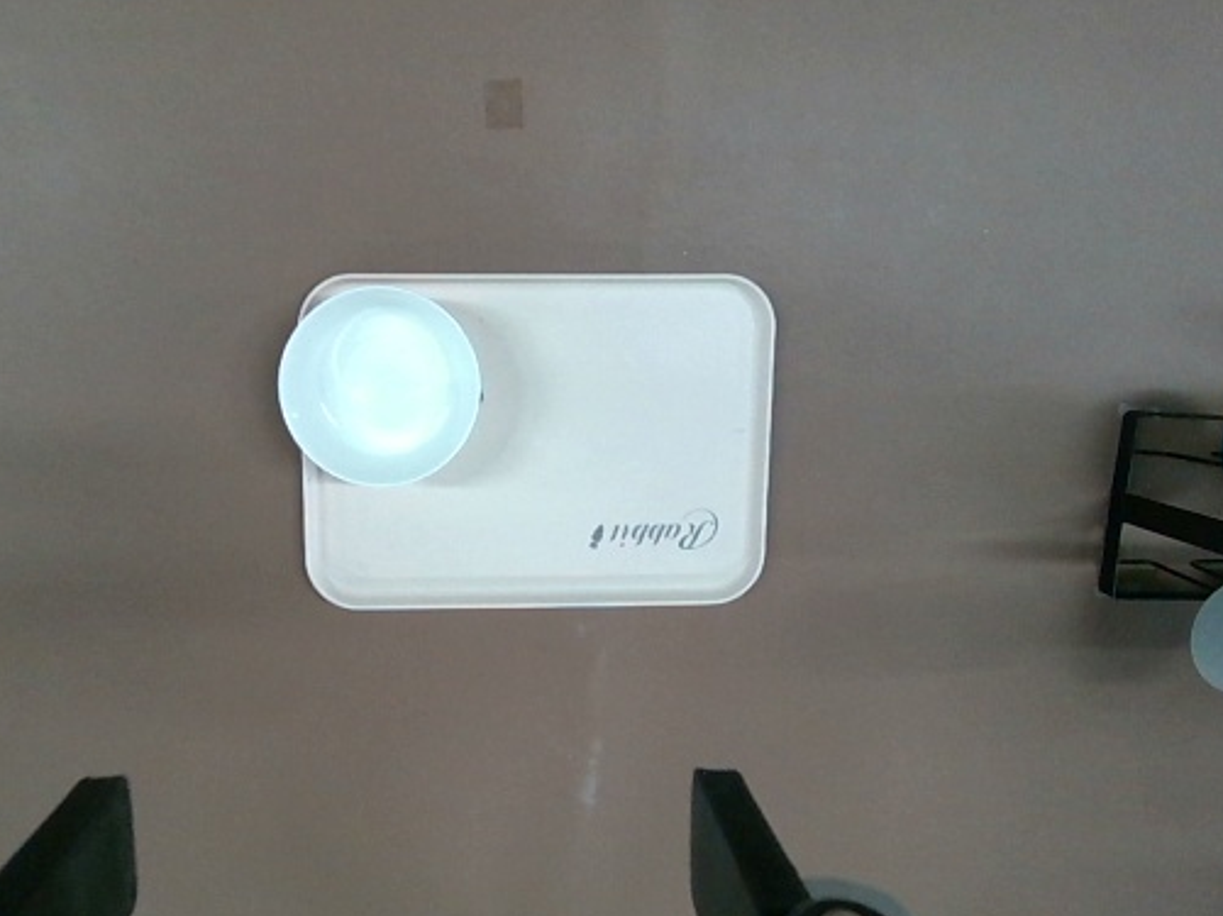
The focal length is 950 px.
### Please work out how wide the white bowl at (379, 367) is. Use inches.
4.7

